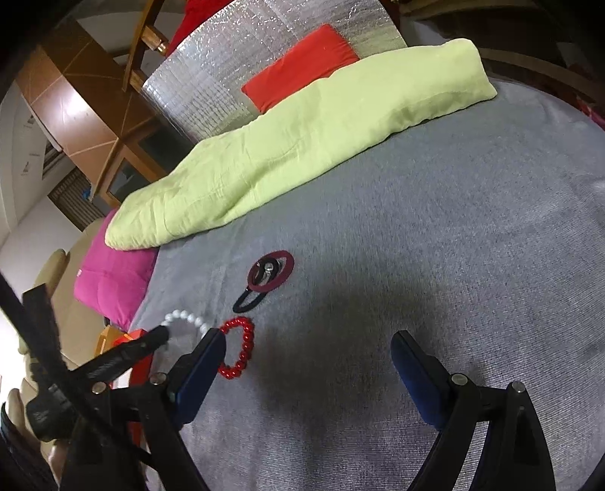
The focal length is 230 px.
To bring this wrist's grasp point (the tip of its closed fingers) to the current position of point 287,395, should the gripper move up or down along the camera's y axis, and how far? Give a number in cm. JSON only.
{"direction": "down", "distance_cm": 5.6}

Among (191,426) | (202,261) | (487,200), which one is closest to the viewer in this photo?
(487,200)

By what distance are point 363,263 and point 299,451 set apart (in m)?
0.15

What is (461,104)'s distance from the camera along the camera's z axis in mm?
214

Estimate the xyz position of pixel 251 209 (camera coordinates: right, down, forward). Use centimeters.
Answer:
(-9.2, -9.4, 37.1)

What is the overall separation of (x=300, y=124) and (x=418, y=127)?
7.06 inches

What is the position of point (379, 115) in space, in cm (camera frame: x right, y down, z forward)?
(9.5, -19.9, 24.8)

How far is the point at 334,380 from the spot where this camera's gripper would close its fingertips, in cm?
4.2

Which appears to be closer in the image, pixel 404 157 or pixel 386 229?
pixel 386 229

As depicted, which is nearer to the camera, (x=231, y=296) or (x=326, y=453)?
(x=326, y=453)

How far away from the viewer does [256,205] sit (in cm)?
36.4

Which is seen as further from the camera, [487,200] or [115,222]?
[115,222]

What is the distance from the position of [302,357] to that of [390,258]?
0.10 meters

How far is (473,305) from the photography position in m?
0.11

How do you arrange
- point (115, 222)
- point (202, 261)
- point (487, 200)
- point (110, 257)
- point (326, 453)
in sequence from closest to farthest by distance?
point (326, 453) < point (487, 200) < point (202, 261) < point (115, 222) < point (110, 257)

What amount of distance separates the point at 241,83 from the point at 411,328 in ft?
3.15

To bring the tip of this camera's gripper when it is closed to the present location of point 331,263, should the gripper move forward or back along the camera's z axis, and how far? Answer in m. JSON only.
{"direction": "forward", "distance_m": 0.070}

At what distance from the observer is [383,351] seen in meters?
0.13

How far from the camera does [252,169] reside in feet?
1.10

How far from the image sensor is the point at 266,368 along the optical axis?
17.1 cm

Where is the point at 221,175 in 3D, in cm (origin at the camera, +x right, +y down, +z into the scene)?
(-14.2, -15.0, 34.8)

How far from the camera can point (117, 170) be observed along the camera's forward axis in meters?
0.71

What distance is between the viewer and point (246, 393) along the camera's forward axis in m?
0.17

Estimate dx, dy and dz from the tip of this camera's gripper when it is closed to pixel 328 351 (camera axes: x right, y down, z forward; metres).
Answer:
(0.013, 0.022, 0.022)

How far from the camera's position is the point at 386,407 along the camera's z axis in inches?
4.26

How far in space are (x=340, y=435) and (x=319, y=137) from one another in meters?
0.35

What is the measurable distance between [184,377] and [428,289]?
14.4 cm
